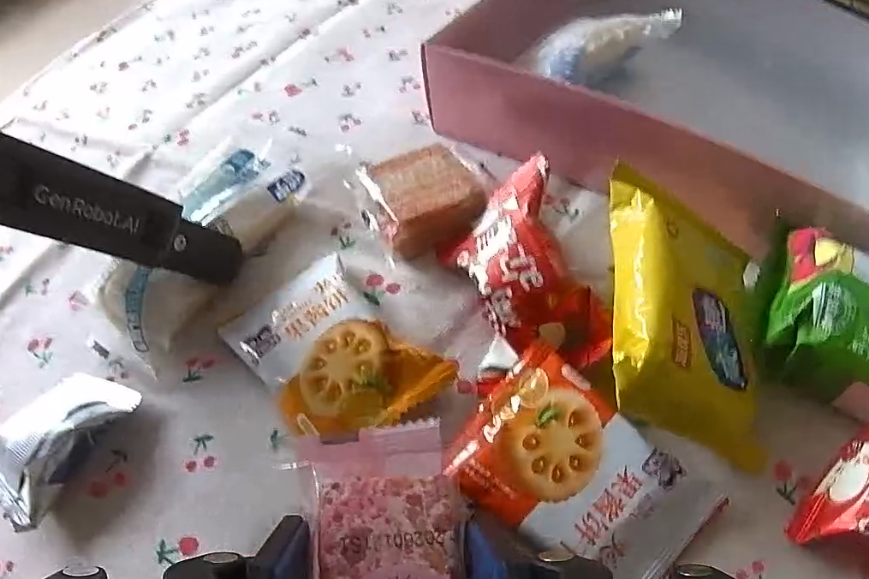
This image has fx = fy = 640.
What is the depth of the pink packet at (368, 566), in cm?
12.2
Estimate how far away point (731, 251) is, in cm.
19.6
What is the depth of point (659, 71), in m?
0.289
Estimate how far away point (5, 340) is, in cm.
24.0
